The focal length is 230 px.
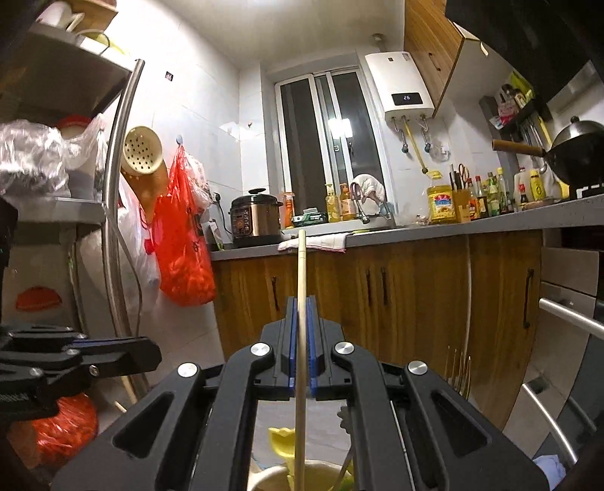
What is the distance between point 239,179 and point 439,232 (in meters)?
1.252

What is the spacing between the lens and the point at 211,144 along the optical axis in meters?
1.209

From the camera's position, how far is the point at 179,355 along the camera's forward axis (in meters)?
0.839

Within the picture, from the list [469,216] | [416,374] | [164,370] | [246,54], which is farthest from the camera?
[246,54]

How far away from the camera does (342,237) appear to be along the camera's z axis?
0.886m

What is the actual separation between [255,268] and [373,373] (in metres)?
0.994

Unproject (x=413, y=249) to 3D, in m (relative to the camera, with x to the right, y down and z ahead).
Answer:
(0.447, 0.005, 0.830)

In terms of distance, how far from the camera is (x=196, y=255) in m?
0.868

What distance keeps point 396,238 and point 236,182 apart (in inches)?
42.27

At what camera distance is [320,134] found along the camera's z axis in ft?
5.364

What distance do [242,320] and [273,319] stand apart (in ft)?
0.550

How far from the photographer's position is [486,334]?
573mm

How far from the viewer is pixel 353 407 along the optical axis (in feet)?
0.182

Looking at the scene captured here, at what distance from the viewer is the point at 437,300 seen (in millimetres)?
804

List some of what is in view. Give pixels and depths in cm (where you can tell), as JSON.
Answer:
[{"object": "wooden chopstick", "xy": [301, 295]}, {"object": "metal shelf rack", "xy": [113, 188], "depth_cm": 33.1}]

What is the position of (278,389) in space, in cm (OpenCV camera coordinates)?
(-0.7, 4.6, 6.6)

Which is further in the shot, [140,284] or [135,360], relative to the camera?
[140,284]

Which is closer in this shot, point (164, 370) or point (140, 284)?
point (140, 284)
